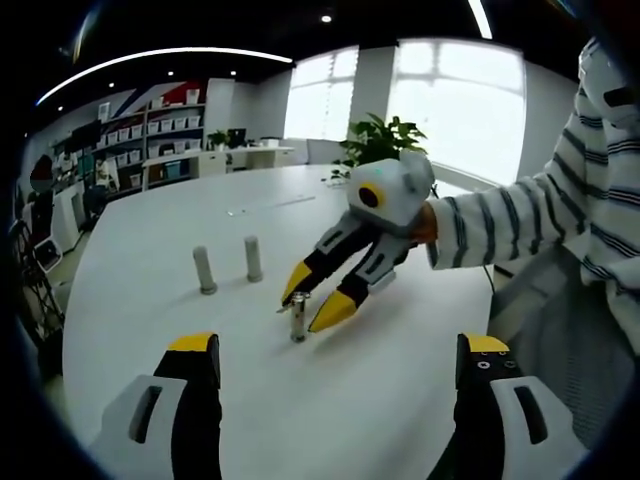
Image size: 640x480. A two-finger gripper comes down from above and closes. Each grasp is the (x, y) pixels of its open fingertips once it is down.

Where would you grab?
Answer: [[187, 279], [218, 261]]

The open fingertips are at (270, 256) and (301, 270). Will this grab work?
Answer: No

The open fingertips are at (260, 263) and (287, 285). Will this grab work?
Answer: No

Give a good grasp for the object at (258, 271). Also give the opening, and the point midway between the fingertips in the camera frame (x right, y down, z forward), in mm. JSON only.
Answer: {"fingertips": [[238, 260], [266, 257]], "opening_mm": 40, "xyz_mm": [-113, 19, 280]}

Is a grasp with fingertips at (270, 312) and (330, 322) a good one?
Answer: No

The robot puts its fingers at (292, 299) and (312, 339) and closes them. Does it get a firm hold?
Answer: Yes

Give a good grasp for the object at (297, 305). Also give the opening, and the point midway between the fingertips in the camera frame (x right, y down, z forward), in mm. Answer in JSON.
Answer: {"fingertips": [[279, 316], [319, 321]], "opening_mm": 40, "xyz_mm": [-34, 74, 201]}

